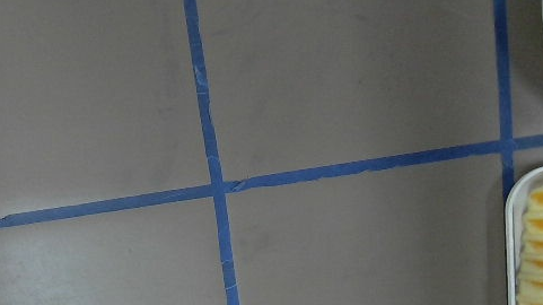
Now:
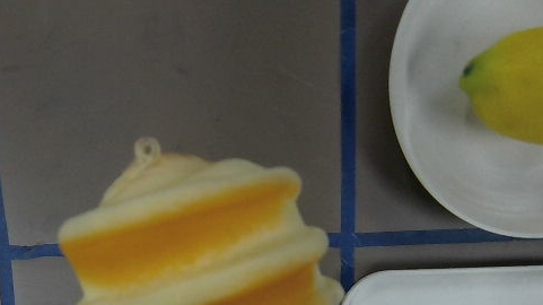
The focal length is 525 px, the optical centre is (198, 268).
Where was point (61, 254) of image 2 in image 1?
[266, 184]
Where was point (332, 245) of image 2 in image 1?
[493, 151]
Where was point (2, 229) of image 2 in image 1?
[217, 169]
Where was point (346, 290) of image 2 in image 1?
[507, 189]
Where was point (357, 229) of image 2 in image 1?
[514, 135]
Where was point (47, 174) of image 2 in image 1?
[252, 118]
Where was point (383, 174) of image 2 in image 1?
[534, 86]
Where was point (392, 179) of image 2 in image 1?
[542, 89]
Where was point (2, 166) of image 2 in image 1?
[215, 115]
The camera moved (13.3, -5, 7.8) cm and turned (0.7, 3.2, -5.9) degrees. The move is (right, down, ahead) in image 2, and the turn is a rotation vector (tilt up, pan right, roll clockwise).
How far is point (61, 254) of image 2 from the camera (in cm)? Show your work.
Same point in image 1: (266, 184)
Lens distortion: small
Without the rotation = (266, 184) rotated by (-0.7, -3.2, 5.9) degrees = (244, 197)
Disparity in x = 244 - 61 = 183 px
Pixels from centre = 244 - 198 = 46 px
Depth = (focal length * move right - pixels from centre * move ahead) / disparity = (525 * 13.3 - 46 * 7.8) / 183 = (6982.5 - 358.8) / 183 = 6623.7 / 183 = 36.2 cm
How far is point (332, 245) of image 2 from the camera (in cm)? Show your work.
Same point in image 1: (493, 151)
Lens distortion: small
Without the rotation = (493, 151) rotated by (-0.7, -3.2, 5.9) degrees = (465, 189)
Disparity in x = 465 - 332 = 133 px
Pixels from centre = 465 - 198 = 267 px
Depth = (focal length * move right - pixels from centre * move ahead) / disparity = (525 * 13.3 - 267 * 7.8) / 133 = (6982.5 - 2082.6) / 133 = 4899.9 / 133 = 36.8 cm
